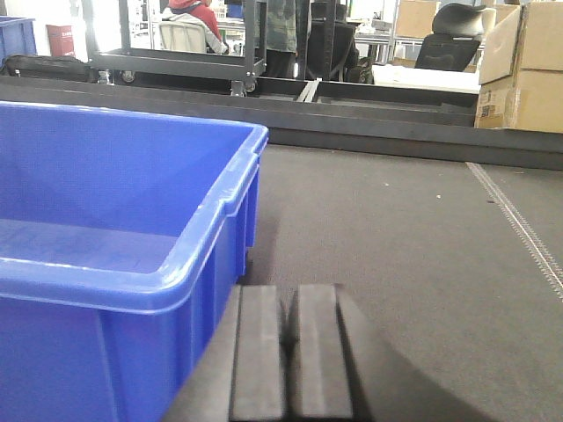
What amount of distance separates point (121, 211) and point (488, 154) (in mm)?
781

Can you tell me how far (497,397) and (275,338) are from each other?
389 mm

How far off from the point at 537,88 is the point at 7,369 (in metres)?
1.01

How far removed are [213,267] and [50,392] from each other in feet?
0.43

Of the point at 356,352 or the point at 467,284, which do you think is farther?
the point at 467,284

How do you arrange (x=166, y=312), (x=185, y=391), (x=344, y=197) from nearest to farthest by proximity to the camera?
(x=185, y=391)
(x=166, y=312)
(x=344, y=197)

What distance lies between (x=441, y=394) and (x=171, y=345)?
22.9 centimetres

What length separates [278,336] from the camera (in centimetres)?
9.0

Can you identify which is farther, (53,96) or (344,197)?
(53,96)

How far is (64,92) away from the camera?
3.693 ft

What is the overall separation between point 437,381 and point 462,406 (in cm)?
37.8

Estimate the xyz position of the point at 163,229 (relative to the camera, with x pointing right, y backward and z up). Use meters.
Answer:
(-0.161, -0.597, -0.044)

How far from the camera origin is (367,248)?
0.61 metres

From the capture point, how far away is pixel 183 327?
0.28m

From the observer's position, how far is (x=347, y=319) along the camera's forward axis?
3.76 inches

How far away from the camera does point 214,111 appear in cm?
102.4

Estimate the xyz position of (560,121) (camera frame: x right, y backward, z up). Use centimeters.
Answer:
(58.7, -92.0, 15.8)

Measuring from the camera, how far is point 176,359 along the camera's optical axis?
28.7 centimetres

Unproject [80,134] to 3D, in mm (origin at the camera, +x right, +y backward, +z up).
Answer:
(-253, -554, 78)

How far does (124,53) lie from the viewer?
1935 mm

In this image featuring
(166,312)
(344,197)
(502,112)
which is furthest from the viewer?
(502,112)

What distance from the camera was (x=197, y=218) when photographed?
30.1cm

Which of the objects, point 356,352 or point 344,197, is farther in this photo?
point 344,197
